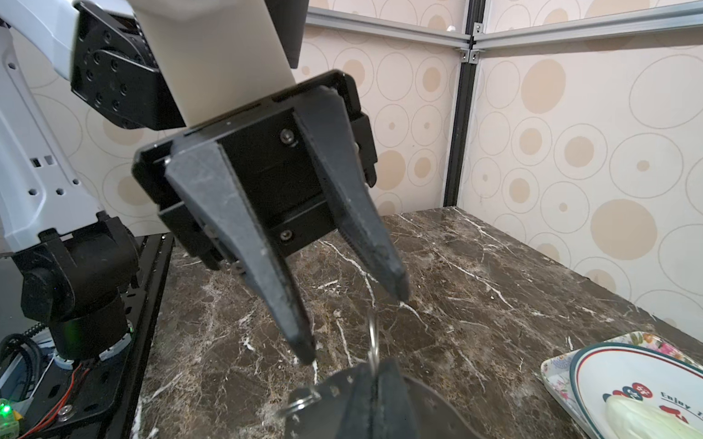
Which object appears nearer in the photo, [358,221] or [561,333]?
[358,221]

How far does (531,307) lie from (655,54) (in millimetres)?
428

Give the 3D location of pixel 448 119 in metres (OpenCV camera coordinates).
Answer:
(0.280, -0.267, 0.845)

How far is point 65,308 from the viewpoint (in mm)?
324

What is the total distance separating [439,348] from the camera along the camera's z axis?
1.319 feet

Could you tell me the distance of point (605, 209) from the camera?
541mm

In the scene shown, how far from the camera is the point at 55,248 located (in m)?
0.310

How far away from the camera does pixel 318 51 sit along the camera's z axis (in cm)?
64.8

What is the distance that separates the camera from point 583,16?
528 millimetres

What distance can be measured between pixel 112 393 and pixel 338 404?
0.796 ft

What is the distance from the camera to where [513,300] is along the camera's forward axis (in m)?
0.489

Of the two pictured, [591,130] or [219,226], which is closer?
[219,226]

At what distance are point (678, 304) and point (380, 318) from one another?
48.7 centimetres

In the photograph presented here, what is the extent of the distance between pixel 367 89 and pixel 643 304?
26.50 inches

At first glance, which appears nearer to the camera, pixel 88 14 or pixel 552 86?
pixel 88 14

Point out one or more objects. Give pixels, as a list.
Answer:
- key ring (374, 349)

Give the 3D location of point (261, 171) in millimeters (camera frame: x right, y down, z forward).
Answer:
(-38, -20, 135)

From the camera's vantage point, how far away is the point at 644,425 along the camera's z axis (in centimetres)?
26.0
